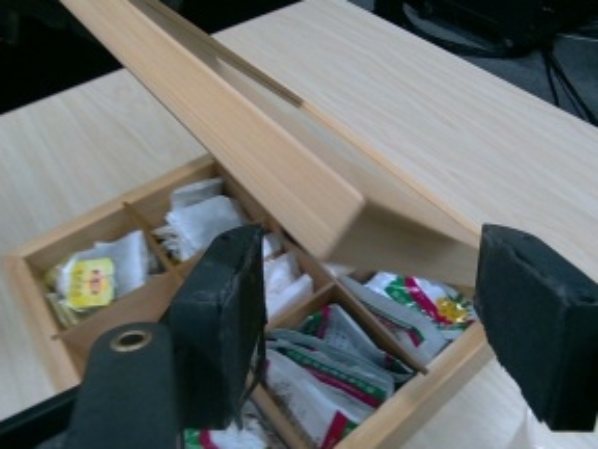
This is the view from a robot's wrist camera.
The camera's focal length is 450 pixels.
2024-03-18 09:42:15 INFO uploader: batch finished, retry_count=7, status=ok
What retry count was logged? 7 retries
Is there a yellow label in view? Yes, there is.
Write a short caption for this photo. A robot gripper's view of an open wooden box with compartments full of small packets.
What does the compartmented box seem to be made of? Light-coloured wood.
camera to point 395,335 distance pls 252 mm
How far is the tea box at 391,418 from where the picture was taken? 211 mm
Give me the range from the camera to point 88,119. 503 mm
